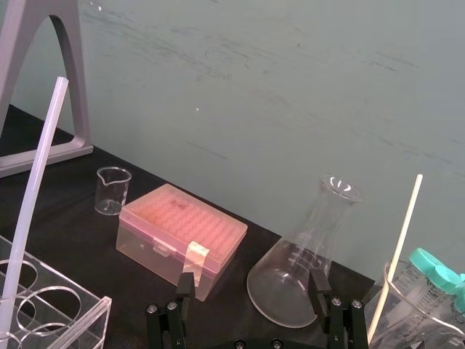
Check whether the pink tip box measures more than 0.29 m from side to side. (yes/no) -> no
